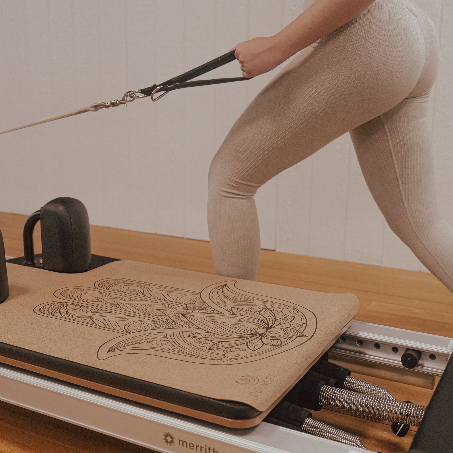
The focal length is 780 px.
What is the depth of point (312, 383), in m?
1.52
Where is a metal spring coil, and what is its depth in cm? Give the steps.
Position in the image: (371, 406)
Edge pixels: (319, 395), (422, 416)
Apparent size = sqrt((422 - 319)^2 + (416 - 395)^2) = 105 px
Real size: about 20.0 cm
Distance = focal length * real size / apparent size = 780 * 20.0 / 105 = 148.6 cm
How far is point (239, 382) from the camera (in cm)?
133.9
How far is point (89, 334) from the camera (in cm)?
152.6
